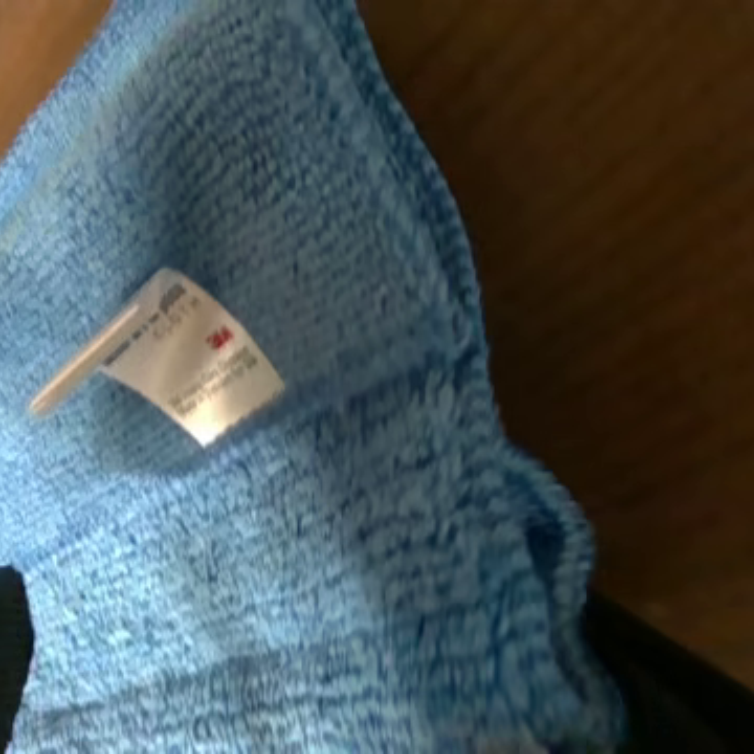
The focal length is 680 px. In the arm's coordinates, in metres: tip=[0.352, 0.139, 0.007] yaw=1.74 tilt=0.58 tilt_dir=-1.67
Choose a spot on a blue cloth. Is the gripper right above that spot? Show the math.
Blue cloth: pixel (306, 583)
Where the gripper would land: (312, 589)
Error right in the picture: about -0.002 m
Error up in the picture: about 0.000 m
Picture right, in the arm's axes = (cos(yaw), sin(yaw)) = (cos(1.74), sin(1.74)) = (-0.168, 0.986)
Picture up, in the arm's axes = (-sin(yaw), cos(yaw)) = (-0.986, -0.168)
Move = error right * picture right + error up * picture up = -0.002 * (-0.168, 0.986) + 0.000 * (-0.986, -0.168) = (0.000, -0.002) m
Target = tip + move = (0.352, 0.139) + (0.000, -0.002) = (0.352, 0.137) m
Length of the move = sqrt(0.000^2 + (-0.002)^2) = 0.002 m
Lined up (within 0.02 m)? 0.002 < 0.02, so yes
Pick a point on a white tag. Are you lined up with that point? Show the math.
White tag: pixel (174, 348)
Where the gripper would land: (312, 589)
Error right in the picture: about -0.027 m
Error up in the picture: about 0.034 m
Picture right, in the arm's axes = (cos(yaw), sin(yaw)) = (cos(1.74), sin(1.74)) = (-0.168, 0.986)
Picture up, in the arm's axes = (-sin(yaw), cos(yaw)) = (-0.986, -0.168)
Move = error right * picture right + error up * picture up = -0.027 * (-0.168, 0.986) + 0.034 * (-0.986, -0.168) = (-0.029, -0.032) m
Target = tip + move = (0.352, 0.139) + (-0.029, -0.032) = (0.323, 0.107) m
Length of the move = sqrt((-0.029)^2 + (-0.032)^2) = 0.043 m
Lined up (within 0.02 m)? 0.043 >= 0.02, so no
